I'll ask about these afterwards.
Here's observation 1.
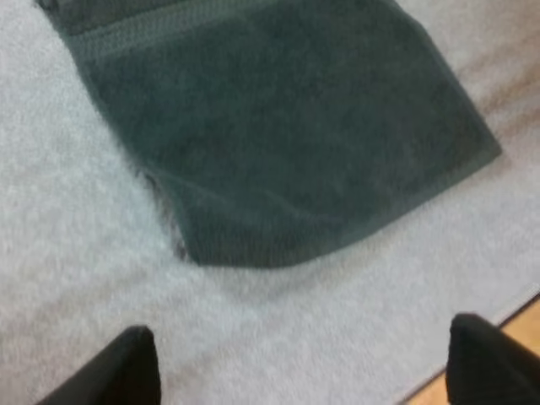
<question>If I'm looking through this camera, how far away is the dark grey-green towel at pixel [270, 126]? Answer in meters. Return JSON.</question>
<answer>{"answer_m": 0.41}</answer>
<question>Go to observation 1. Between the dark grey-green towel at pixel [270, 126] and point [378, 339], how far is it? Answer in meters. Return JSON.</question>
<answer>{"answer_m": 0.18}</answer>
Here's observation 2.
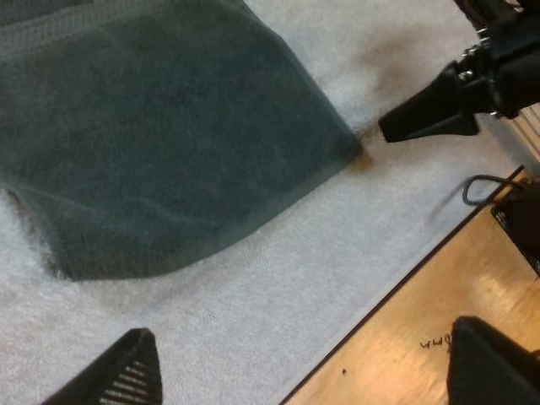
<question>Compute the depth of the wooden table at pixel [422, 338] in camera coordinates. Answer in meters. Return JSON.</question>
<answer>{"answer_m": 0.46}</answer>
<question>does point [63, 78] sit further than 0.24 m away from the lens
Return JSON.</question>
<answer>{"answer": true}</answer>
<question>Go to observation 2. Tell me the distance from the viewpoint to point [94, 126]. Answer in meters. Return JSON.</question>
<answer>{"answer_m": 0.40}</answer>
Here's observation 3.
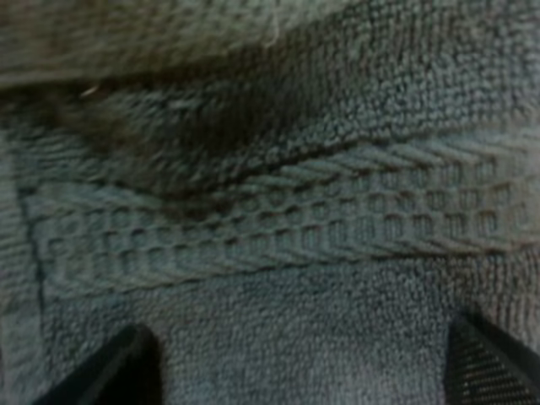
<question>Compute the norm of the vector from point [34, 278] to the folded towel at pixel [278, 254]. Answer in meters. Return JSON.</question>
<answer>{"answer_m": 0.06}</answer>
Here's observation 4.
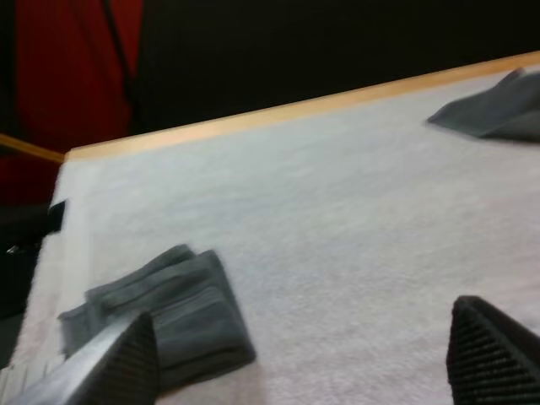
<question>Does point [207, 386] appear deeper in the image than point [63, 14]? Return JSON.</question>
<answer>{"answer": false}</answer>
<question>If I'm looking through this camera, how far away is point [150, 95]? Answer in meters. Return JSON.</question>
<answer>{"answer_m": 1.27}</answer>
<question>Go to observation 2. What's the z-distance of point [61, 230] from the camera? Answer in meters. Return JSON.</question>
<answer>{"answer_m": 0.36}</answer>
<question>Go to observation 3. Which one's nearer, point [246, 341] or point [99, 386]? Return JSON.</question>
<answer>{"answer": "point [99, 386]"}</answer>
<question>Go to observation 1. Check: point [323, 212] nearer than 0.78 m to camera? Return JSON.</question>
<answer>{"answer": true}</answer>
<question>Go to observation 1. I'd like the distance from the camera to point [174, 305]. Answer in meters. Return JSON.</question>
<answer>{"answer_m": 0.36}</answer>
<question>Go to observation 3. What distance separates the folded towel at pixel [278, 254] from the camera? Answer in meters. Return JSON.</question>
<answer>{"answer_m": 0.12}</answer>
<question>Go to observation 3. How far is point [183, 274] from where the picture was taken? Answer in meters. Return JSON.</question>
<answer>{"answer_m": 0.12}</answer>
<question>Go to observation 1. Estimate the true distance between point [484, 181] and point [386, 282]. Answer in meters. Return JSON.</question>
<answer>{"answer_m": 0.13}</answer>
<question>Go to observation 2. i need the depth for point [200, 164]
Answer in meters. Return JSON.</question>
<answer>{"answer_m": 0.42}</answer>
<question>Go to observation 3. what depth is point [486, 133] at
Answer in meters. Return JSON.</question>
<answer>{"answer_m": 0.10}</answer>
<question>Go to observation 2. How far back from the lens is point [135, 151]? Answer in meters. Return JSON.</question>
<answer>{"answer_m": 0.40}</answer>
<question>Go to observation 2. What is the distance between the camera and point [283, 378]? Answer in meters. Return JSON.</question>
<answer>{"answer_m": 0.40}</answer>
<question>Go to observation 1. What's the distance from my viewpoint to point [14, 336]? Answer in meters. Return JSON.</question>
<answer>{"answer_m": 0.33}</answer>
